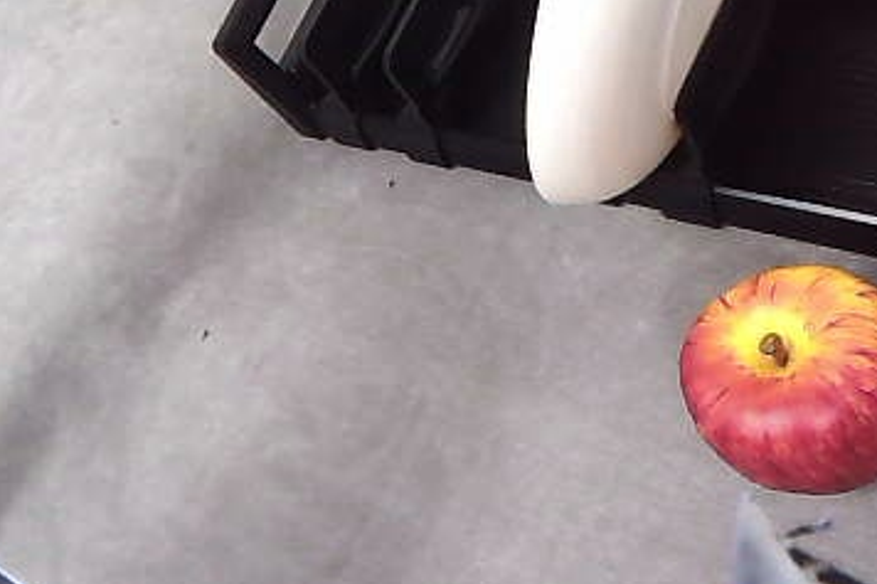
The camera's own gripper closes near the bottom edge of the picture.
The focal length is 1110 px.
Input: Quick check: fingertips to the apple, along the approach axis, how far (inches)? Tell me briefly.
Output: 7.7 inches or so.
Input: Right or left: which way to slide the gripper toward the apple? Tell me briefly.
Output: My answer: right.
